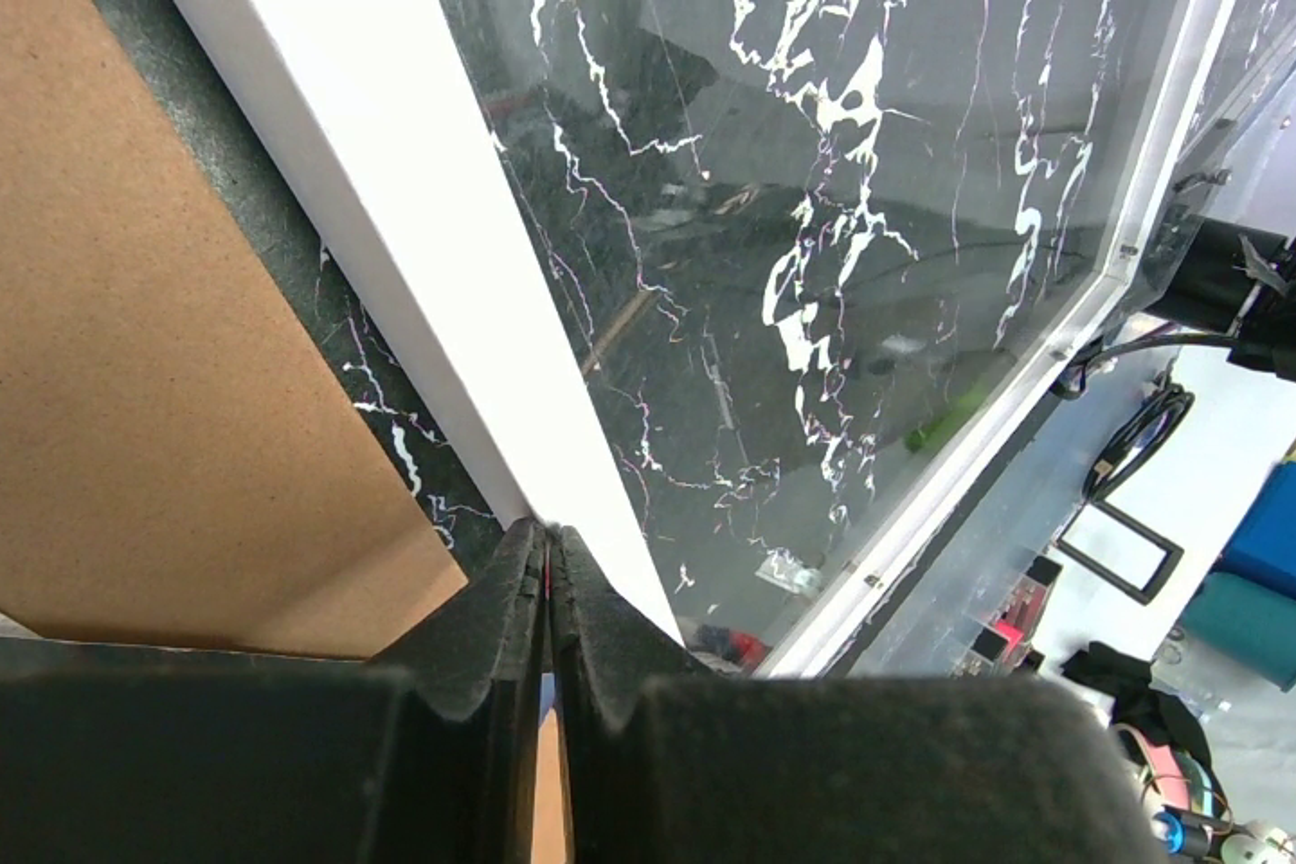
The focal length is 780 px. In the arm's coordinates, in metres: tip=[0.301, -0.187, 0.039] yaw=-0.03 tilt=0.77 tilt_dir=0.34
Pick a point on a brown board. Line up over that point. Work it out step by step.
Brown board: at (90, 436)
Where the gripper would land: (473, 478)
Gap right in the picture ≈ -0.062 m
Gap up in the picture ≈ 0.041 m
Picture right, in the arm's axes = (cos(yaw), sin(yaw)) = (cos(-0.03), sin(-0.03)) = (1.000, -0.030)
Picture up, in the arm's axes = (-sin(yaw), cos(yaw)) = (0.030, 1.000)
Move = gap right × picture right + gap up × picture up = -0.062 × (1.000, -0.030) + 0.041 × (0.030, 1.000) = (-0.061, 0.043) m
Target = tip + move = (0.301, -0.187) + (-0.061, 0.043) = (0.240, -0.144) m
Distance to move = √((-0.061)² + 0.043²) = 0.075 m
Lined up before the move (within 0.02 m)? 0.075 ≥ 0.02, so no
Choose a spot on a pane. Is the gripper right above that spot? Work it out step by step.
Pane: at (816, 175)
Where the gripper would land: (473, 478)
Gap right in the picture ≈ 0.112 m
Gap up in the picture ≈ 0.040 m
Picture right, in the arm's axes = (cos(yaw), sin(yaw)) = (cos(-0.03), sin(-0.03)) = (1.000, -0.030)
Picture up, in the arm's axes = (-sin(yaw), cos(yaw)) = (0.030, 1.000)
Move = gap right × picture right + gap up × picture up = 0.112 × (1.000, -0.030) + 0.040 × (0.030, 1.000) = (0.113, 0.037) m
Target = tip + move = (0.301, -0.187) + (0.113, 0.037) = (0.414, -0.150) m
Distance to move = √(0.113² + 0.037²) = 0.119 m
Lined up (within 0.02 m)? 0.119 ≥ 0.02, so no
